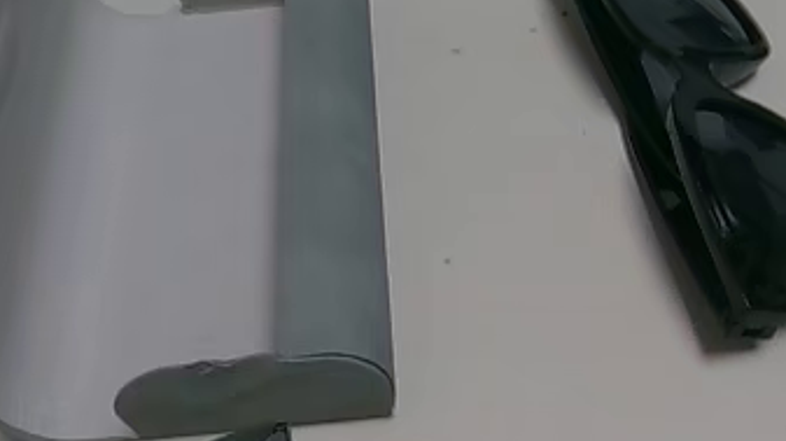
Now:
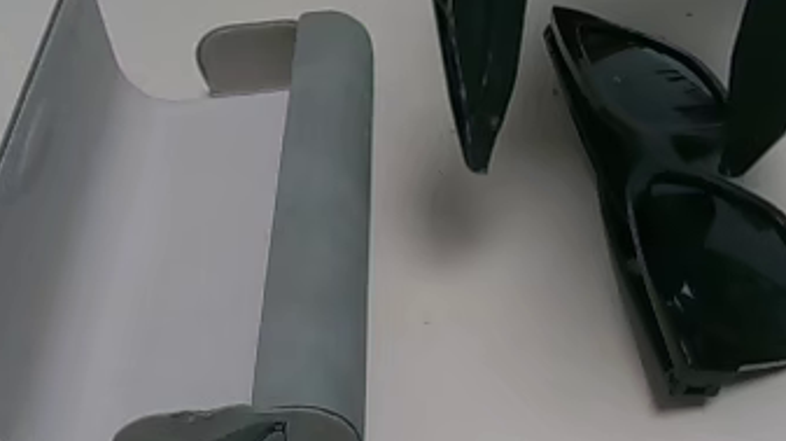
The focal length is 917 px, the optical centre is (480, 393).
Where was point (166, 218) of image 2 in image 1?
[146, 146]
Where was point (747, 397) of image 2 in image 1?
out of view
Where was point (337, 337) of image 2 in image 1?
[361, 277]
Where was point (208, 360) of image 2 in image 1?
[208, 304]
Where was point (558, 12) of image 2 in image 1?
out of view
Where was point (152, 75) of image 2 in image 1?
out of view
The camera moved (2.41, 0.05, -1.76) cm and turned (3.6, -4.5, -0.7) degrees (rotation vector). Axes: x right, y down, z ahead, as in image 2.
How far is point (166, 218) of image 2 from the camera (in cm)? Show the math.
In image 1: (146, 146)
Lens distortion: small
Corrected for the turn = (146, 146) rotated by (-3.6, 4.5, 0.7) degrees = (232, 209)
Shift in x = 232 - 166 = 66 px
Pixels from centre = 232 - 480 = -248 px
Depth = (focal length * move right - pixels from centre * move ahead) / shift = (917 * 2.41 - (-248) * (-1.76)) / 66 = (2209.97 - 436.48) / 66 = 1773.49 / 66 = 26.9 cm
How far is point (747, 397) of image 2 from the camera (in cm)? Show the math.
In image 1: out of view, so can't triangulate
Estimated depth ≈ 21.6 cm
